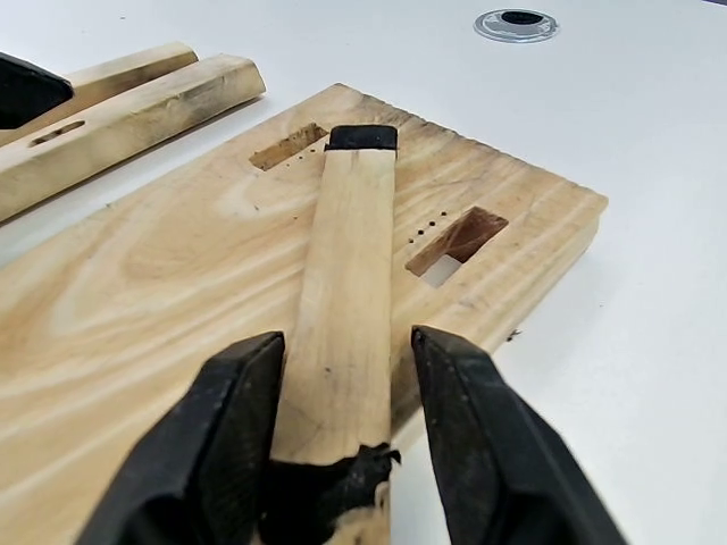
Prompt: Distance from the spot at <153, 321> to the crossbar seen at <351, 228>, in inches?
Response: 2.8 inches or so.

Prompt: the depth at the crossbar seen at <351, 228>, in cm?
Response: 11.9 centimeters, roughly.

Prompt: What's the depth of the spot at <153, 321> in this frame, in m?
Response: Maybe 0.114 meters.

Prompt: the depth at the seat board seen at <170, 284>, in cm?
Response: 12.2 centimeters or so.

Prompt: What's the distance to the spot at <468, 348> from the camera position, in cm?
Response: Roughly 7.9 centimeters from the viewpoint.

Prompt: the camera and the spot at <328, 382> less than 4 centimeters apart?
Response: No.

